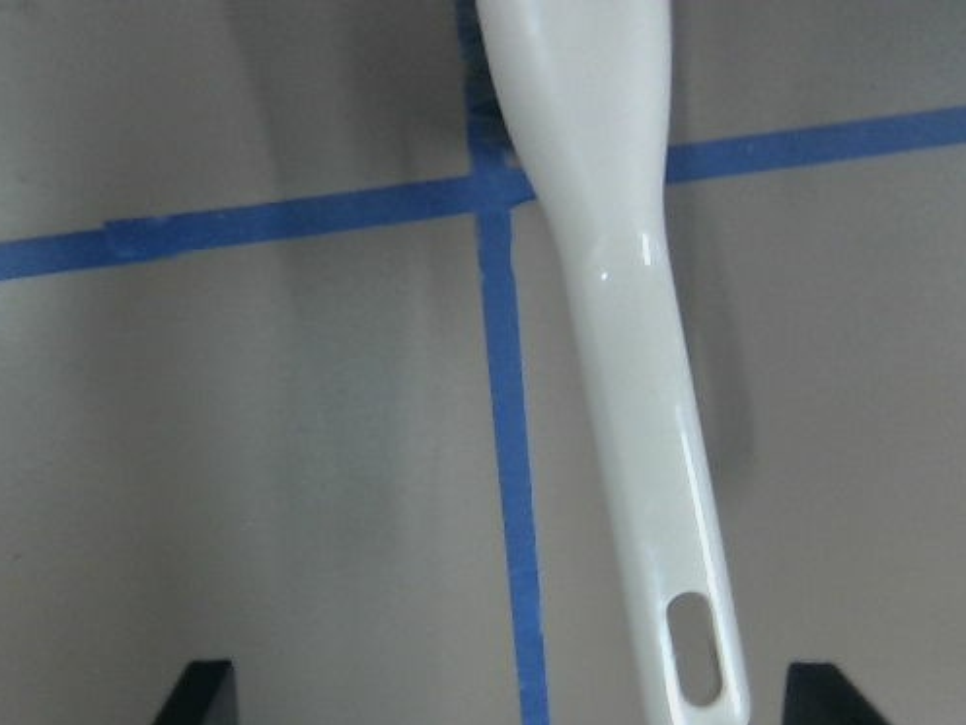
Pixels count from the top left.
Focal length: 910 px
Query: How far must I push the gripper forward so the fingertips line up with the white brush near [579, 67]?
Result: about 43 mm
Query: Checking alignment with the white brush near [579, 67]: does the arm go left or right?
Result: right
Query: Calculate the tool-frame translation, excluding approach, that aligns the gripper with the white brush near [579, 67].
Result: right 14 mm and up 110 mm
